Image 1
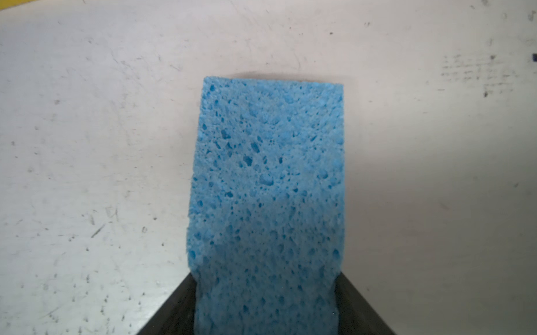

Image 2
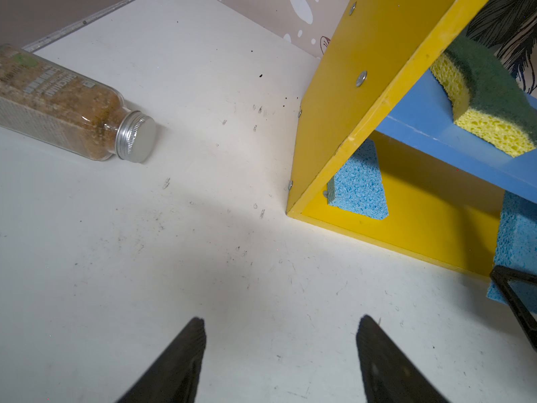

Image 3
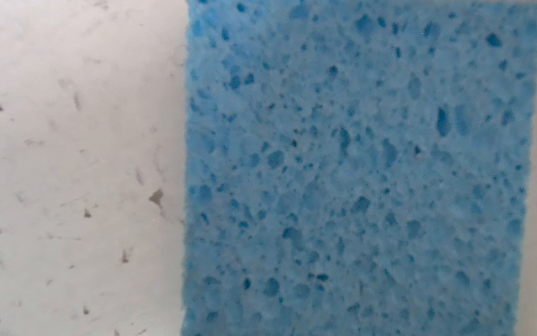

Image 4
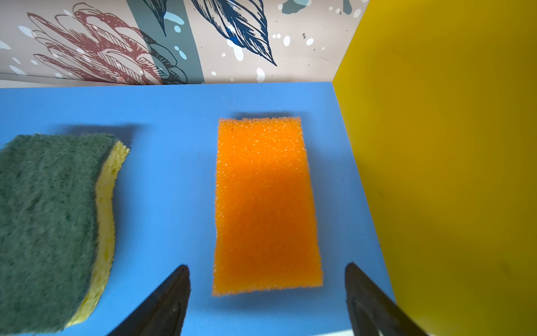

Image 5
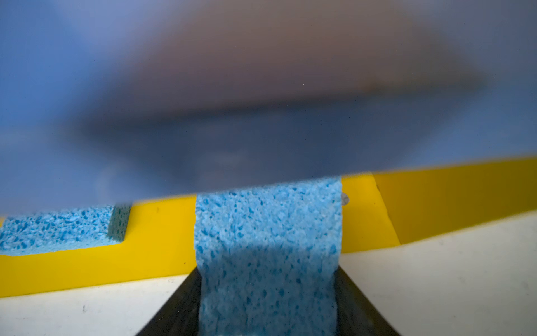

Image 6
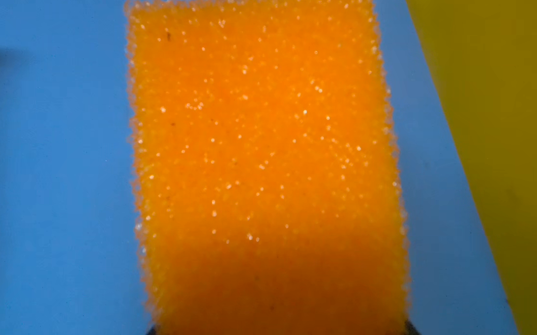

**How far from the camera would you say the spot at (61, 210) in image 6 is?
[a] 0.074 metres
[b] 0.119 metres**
[b]

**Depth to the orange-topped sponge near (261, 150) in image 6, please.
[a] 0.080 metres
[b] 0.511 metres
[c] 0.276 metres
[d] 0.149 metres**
[a]

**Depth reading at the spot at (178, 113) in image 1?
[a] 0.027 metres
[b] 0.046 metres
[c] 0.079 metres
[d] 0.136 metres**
[d]

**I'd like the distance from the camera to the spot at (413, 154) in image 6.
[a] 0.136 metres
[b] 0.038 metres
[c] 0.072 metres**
[a]

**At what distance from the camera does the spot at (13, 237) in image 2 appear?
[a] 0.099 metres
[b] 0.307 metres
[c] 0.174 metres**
[c]

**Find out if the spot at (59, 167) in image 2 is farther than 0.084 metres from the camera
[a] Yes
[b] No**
[a]

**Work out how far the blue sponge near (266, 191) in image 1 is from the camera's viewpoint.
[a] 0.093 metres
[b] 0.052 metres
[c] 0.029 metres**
[a]

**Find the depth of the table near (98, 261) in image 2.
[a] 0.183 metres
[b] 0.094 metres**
[a]

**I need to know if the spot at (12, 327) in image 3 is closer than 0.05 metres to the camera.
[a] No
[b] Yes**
[a]

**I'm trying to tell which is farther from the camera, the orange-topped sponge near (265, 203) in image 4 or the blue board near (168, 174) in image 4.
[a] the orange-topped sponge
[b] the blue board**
[b]

